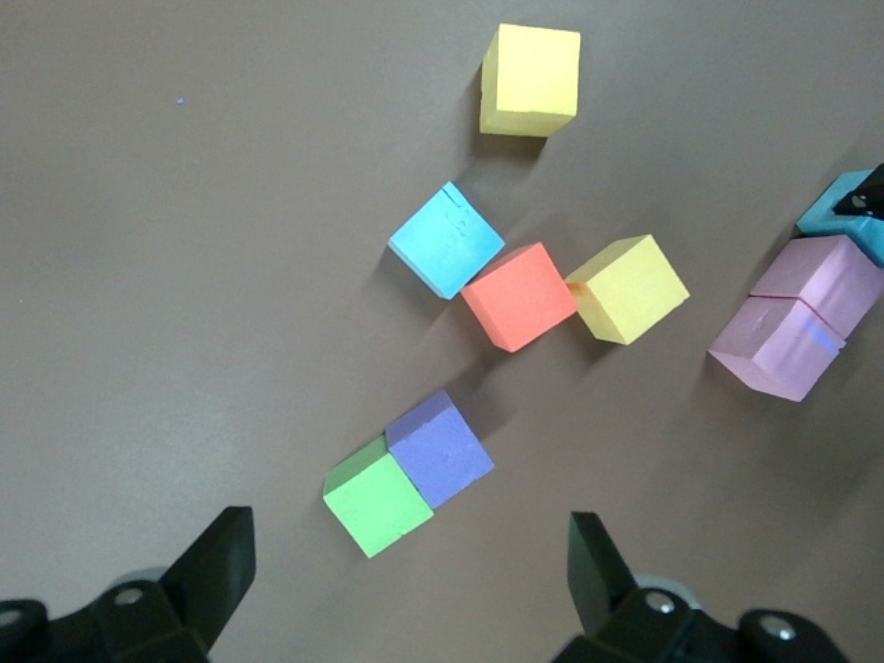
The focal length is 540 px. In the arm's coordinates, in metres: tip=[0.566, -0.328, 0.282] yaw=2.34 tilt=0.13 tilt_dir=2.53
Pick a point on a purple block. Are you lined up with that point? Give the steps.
Purple block: at (434, 445)
Spot straight below the gripper: (392, 390)
Offset right in the picture ≈ 0.029 m
Offset up in the picture ≈ -0.033 m
Picture right, in the arm's axes = (cos(yaw), sin(yaw)) = (cos(2.34), sin(2.34)) = (-0.696, 0.718)
Picture up, in the arm's axes = (-sin(yaw), cos(yaw)) = (-0.718, -0.696)
Move = offset right · picture right + offset up · picture up = 0.029 · (-0.696, 0.718) + (-0.033) · (-0.718, -0.696) = (0.004, 0.044) m
Target = tip + move = (0.566, -0.328) + (0.004, 0.044) = (0.570, -0.284) m
Distance to move = √(0.004² + 0.044²) = 0.044 m
Lined up (within 0.02 m)? 0.044 ≥ 0.02, so no
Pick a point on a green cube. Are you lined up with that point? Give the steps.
Green cube: at (369, 493)
Spot straight below the gripper: (392, 390)
Offset right in the picture ≈ -0.019 m
Offset up in the picture ≈ -0.067 m
Picture right, in the arm's axes = (cos(yaw), sin(yaw)) = (cos(2.34), sin(2.34)) = (-0.696, 0.718)
Picture up, in the arm's axes = (-sin(yaw), cos(yaw)) = (-0.718, -0.696)
Move = offset right · picture right + offset up · picture up = -0.019 · (-0.696, 0.718) + (-0.067) · (-0.718, -0.696) = (0.061, 0.033) m
Target = tip + move = (0.566, -0.328) + (0.061, 0.033) = (0.627, -0.295) m
Distance to move = √(0.061² + 0.033²) = 0.069 m
Lined up (within 0.02 m)? 0.069 ≥ 0.02, so no
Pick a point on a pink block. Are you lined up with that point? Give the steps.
Pink block: at (823, 272)
Spot straight below the gripper: (392, 390)
Offset right in the picture ≈ 0.348 m
Offset up in the picture ≈ 0.092 m
Picture right, in the arm's axes = (cos(yaw), sin(yaw)) = (cos(2.34), sin(2.34)) = (-0.696, 0.718)
Picture up, in the arm's axes = (-sin(yaw), cos(yaw)) = (-0.718, -0.696)
Move = offset right · picture right + offset up · picture up = 0.348 · (-0.696, 0.718) + 0.092 · (-0.718, -0.696) = (-0.308, 0.186) m
Target = tip + move = (0.566, -0.328) + (-0.308, 0.186) = (0.258, -0.142) m
Distance to move = √((-0.308)² + 0.186²) = 0.360 m
Lined up (within 0.02 m)? 0.360 ≥ 0.02, so no
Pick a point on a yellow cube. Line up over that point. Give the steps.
Yellow cube: at (532, 62)
Spot straight below the gripper: (392, 390)
Offset right in the picture ≈ 0.103 m
Offset up in the picture ≈ 0.241 m
Picture right, in the arm's axes = (cos(yaw), sin(yaw)) = (cos(2.34), sin(2.34)) = (-0.696, 0.718)
Picture up, in the arm's axes = (-sin(yaw), cos(yaw)) = (-0.718, -0.696)
Move = offset right · picture right + offset up · picture up = 0.103 · (-0.696, 0.718) + 0.241 · (-0.718, -0.696) = (-0.245, -0.094) m
Target = tip + move = (0.566, -0.328) + (-0.245, -0.094) = (0.321, -0.422) m
Distance to move = √((-0.245)² + (-0.094)²) = 0.262 m
Lined up already (within 0.02 m)? 0.262 ≥ 0.02, so no
